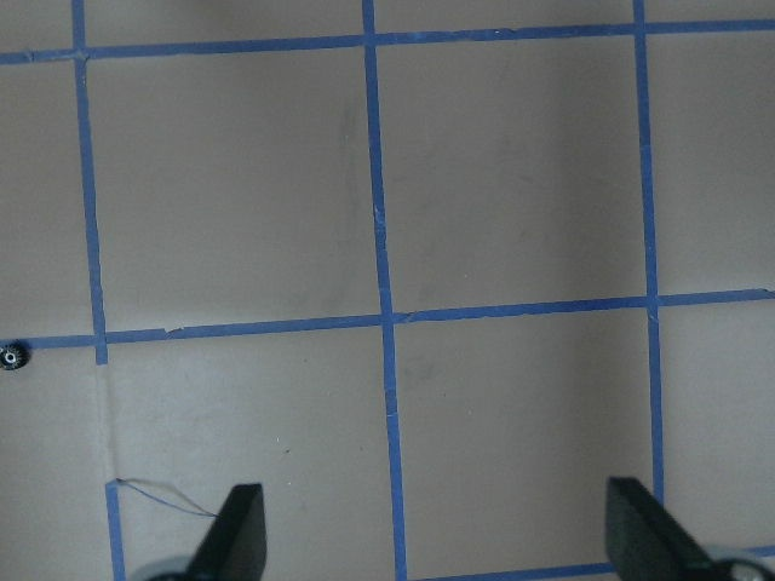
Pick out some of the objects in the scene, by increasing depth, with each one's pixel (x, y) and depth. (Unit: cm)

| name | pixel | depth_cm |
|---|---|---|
| blue tape | [32, 57] | 46.6 |
| blue tape | [80, 40] | 46.7 |
| small black round object | [13, 356] | 47.1 |
| blue tape | [34, 343] | 47.7 |
| blue tape | [112, 489] | 48.6 |
| blue tape | [744, 24] | 49.5 |
| blue tape | [746, 294] | 50.7 |

